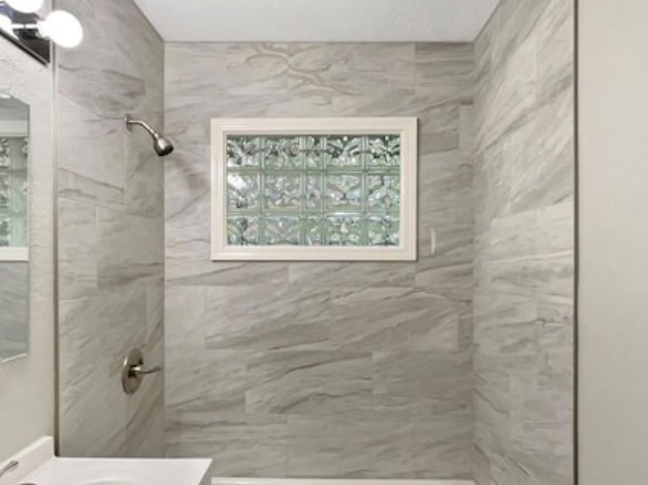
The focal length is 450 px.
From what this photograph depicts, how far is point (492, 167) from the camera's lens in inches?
78.9

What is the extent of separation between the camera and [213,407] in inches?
87.0

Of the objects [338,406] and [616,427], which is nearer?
[616,427]

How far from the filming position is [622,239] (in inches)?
43.9

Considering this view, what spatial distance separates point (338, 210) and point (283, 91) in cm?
65

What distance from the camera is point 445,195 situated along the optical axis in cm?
228

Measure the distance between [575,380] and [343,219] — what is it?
132 cm

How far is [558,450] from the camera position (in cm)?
136

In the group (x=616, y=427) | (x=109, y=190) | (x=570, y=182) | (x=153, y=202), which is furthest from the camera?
(x=153, y=202)

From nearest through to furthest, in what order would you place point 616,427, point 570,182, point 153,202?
point 616,427, point 570,182, point 153,202

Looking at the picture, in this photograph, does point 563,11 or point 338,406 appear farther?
point 338,406

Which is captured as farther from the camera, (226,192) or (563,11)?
(226,192)

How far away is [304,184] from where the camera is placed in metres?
2.35

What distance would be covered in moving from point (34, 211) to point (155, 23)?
1257 millimetres

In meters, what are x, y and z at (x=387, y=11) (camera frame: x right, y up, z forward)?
(0.27, 0.99, 2.05)

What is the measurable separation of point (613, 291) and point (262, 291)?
5.02ft

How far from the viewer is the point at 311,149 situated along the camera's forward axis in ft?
7.76

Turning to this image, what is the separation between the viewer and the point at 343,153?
2363mm

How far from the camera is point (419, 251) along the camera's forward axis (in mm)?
2263

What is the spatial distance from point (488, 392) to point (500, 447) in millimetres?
240

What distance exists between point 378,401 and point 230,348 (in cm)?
79

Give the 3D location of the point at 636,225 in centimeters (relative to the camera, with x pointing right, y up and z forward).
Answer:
(73, 4, 106)

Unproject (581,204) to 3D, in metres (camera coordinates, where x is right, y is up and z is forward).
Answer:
(0.74, 0.11, 1.32)
